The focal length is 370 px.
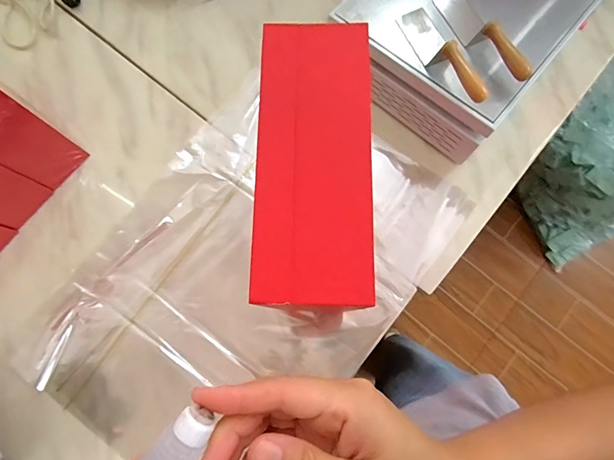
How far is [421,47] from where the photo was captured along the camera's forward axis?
0.557 meters

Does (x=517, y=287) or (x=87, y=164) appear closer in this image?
(x=87, y=164)

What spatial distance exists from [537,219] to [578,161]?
297mm

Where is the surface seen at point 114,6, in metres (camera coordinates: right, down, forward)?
(-0.400, -0.466, 0.763)

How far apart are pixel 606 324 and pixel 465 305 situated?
0.504 meters

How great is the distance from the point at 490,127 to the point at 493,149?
148 millimetres

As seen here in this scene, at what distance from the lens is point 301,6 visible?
0.747 m

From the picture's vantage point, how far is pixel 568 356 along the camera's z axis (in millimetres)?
1267

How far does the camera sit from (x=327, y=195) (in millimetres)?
284

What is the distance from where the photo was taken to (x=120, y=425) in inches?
22.89

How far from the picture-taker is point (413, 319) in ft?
4.204

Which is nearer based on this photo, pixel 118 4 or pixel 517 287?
pixel 118 4

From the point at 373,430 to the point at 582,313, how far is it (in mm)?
1499

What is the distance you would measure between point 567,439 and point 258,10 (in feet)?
2.667

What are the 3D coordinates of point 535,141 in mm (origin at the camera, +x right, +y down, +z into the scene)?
(419, -163, 674)

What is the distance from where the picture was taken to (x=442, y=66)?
0.540 metres

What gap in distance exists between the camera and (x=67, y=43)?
745mm

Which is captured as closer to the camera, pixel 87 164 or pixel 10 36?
pixel 87 164

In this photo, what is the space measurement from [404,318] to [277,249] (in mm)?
1106

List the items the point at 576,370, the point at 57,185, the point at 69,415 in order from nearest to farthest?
the point at 69,415
the point at 57,185
the point at 576,370

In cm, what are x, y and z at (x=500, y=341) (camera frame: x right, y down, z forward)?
(67.5, 39.1, 128.2)

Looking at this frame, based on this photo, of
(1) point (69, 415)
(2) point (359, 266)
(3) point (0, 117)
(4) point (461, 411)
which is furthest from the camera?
(1) point (69, 415)

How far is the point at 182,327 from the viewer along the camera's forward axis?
603 mm
